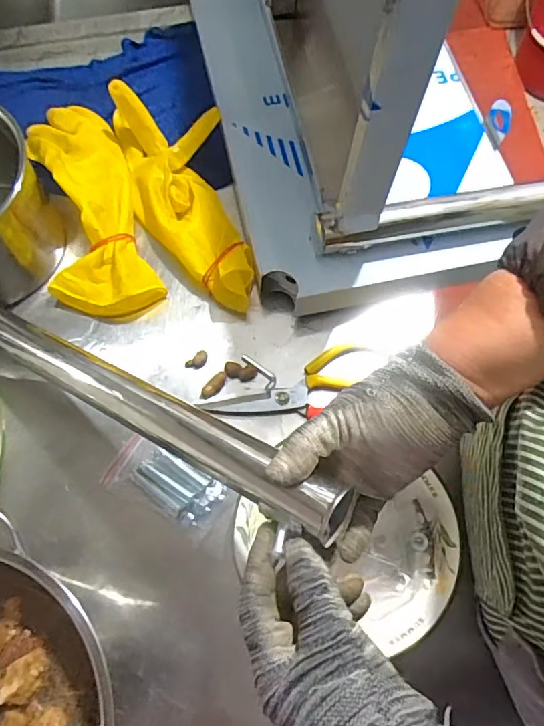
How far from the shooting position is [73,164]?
1.684 feet

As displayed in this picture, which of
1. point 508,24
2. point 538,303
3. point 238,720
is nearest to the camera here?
point 538,303

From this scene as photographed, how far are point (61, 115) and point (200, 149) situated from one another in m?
0.168

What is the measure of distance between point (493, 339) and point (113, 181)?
1.369 feet

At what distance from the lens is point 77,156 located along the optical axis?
52.6 cm

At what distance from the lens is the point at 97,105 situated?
618 mm

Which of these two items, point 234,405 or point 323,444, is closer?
point 323,444

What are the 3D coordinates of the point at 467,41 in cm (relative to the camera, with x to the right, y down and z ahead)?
(66.9, -109.9, 172.9)

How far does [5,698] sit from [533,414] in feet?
1.392

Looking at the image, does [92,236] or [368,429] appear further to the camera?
[92,236]

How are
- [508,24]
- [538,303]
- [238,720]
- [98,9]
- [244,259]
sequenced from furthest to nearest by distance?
[508,24] → [98,9] → [244,259] → [238,720] → [538,303]

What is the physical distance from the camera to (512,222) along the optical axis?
0.483 meters

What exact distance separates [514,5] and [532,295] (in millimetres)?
1842

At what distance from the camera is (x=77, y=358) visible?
0.418 m

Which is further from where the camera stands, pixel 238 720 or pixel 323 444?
pixel 238 720

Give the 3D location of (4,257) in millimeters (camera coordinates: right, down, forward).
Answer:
(-257, -102, 485)

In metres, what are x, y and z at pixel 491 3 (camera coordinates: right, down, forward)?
(0.705, -1.153, 1.622)

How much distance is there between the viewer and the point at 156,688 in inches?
15.79

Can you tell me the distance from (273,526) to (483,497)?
0.494 ft

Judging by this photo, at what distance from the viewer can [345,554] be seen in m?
0.341

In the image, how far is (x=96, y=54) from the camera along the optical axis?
2.156 ft

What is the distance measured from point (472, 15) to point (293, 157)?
5.213 ft

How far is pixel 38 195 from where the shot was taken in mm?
518
